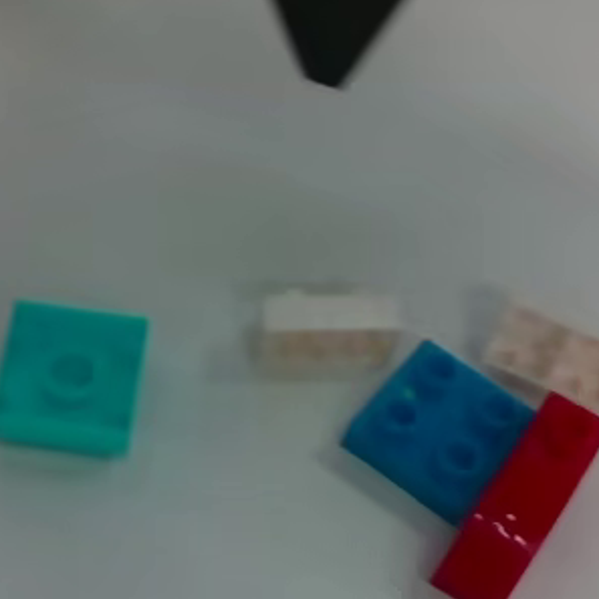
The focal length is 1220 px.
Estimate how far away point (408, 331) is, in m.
0.297
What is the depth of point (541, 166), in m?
0.324
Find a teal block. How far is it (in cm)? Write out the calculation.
Position in the image: (65, 396)
Opposite edges: (57, 448), (78, 308)
Span in the image = √((78 − 57)² + (448 − 308)²) = 142 px
Actual span ≈ 3.3 cm
Distance from the camera = focal length × actual span ÷ span in the image = 1220 × 3.3 ÷ 142 = 28.4 cm
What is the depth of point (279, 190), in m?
0.316
